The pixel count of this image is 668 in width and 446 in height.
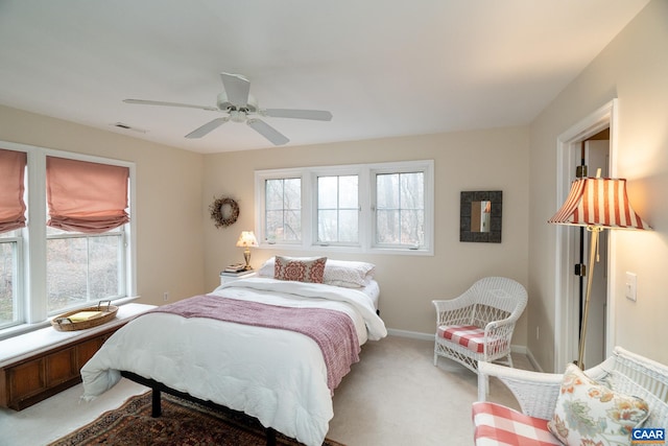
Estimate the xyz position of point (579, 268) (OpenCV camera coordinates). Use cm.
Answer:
(185, 35, 228)

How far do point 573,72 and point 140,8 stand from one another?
8.59 ft

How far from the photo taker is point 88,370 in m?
2.11

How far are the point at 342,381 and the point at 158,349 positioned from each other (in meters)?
1.55

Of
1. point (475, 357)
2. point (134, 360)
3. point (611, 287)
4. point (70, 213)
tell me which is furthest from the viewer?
point (70, 213)

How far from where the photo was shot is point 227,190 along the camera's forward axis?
4613mm

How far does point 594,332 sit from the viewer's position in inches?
90.5

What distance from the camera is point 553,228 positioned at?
2475 mm

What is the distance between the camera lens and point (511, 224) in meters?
3.31

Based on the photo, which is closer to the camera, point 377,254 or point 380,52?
point 380,52

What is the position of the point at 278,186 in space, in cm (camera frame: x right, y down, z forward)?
(-81, -53, 442)

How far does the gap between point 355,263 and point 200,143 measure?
2604mm

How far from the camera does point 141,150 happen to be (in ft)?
12.5

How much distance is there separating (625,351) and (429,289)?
2275 millimetres

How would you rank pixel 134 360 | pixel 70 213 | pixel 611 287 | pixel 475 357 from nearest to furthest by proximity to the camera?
1. pixel 611 287
2. pixel 134 360
3. pixel 475 357
4. pixel 70 213

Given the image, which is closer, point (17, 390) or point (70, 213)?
point (17, 390)

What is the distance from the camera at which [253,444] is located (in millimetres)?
1945

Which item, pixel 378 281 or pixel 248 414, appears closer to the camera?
pixel 248 414

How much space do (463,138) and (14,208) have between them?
448 cm

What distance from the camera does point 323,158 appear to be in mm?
4090

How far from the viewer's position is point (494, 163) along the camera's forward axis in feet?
11.0

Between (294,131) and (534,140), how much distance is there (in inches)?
99.1

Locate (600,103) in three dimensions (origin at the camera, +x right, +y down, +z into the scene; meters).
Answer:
(1.59, -0.71, 1.80)
